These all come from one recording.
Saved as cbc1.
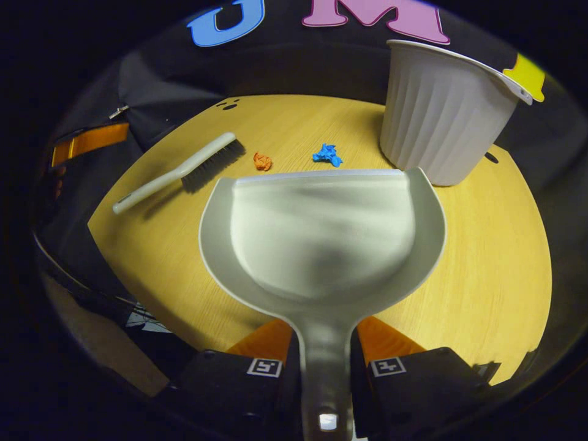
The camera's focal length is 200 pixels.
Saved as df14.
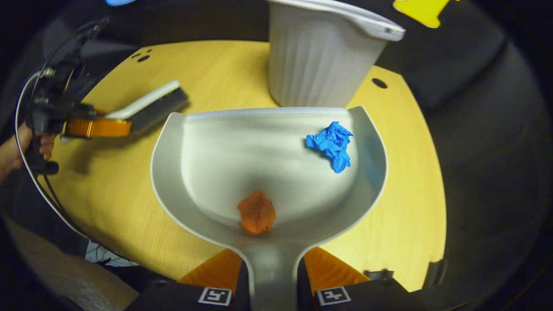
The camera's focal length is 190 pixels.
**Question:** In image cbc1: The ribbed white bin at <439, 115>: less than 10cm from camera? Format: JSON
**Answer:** {"answer": false}

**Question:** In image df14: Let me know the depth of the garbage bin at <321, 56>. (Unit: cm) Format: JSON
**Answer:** {"answer_cm": 21.4}

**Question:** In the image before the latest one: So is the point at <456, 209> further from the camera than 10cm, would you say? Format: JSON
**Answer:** {"answer": true}

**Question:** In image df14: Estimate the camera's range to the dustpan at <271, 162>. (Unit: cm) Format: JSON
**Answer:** {"answer_cm": 19.5}

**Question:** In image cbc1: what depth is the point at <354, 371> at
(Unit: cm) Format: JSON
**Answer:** {"answer_cm": 6.1}

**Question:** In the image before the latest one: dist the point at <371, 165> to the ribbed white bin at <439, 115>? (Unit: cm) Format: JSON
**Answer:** {"answer_cm": 15.7}

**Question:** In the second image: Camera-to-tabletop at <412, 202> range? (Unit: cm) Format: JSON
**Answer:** {"answer_cm": 27.3}

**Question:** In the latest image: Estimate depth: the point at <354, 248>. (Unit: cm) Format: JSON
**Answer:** {"answer_cm": 23.5}

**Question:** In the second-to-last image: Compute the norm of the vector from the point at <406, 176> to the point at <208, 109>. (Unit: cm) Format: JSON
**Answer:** {"answer_cm": 80.8}

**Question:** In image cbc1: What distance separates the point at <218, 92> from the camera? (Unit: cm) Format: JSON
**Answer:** {"answer_cm": 62.8}

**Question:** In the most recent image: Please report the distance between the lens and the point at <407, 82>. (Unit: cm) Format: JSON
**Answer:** {"answer_cm": 51.9}

